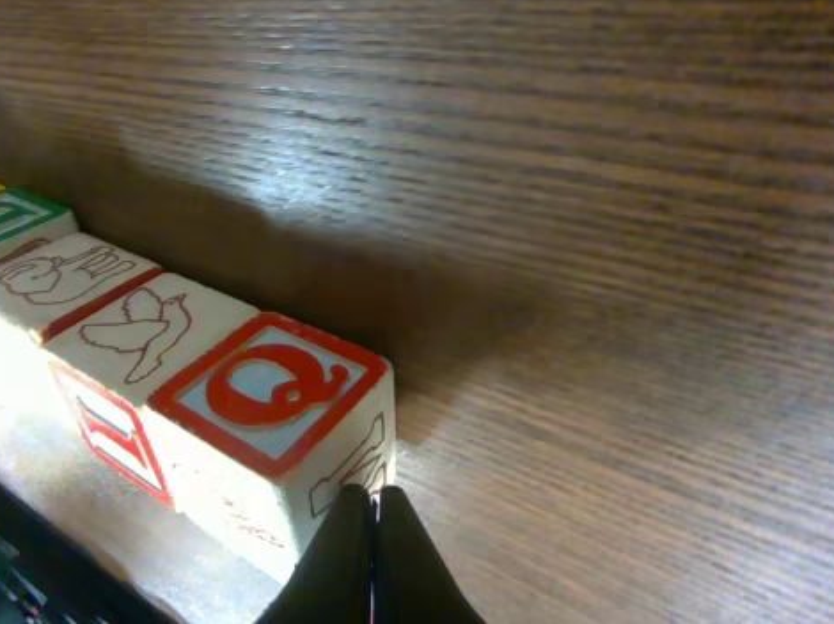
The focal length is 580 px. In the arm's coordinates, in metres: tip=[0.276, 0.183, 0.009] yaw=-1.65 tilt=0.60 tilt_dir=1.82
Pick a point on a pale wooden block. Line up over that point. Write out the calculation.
Pale wooden block: at (270, 419)
Where the gripper would land: (427, 437)
Gap right in the image ~ -0.014 m
Gap up in the image ~ 0.018 m
Image right, in the arm's axes = (cos(yaw), sin(yaw)) = (cos(-1.65), sin(-1.65)) = (-0.079, -0.997)
Image up, in the arm's axes = (-sin(yaw), cos(yaw)) = (0.997, -0.079)
Move = gap right * image right + gap up * image up = -0.014 * (-0.079, -0.997) + 0.018 * (0.997, -0.079) = (0.019, 0.013) m
Target = tip + move = (0.276, 0.183) + (0.019, 0.013) = (0.295, 0.196) m
Length of the move = sqrt(0.019**2 + 0.013**2) = 0.023 m
Lined up before moving (within 0.02 m)? 0.023 >= 0.02, so no
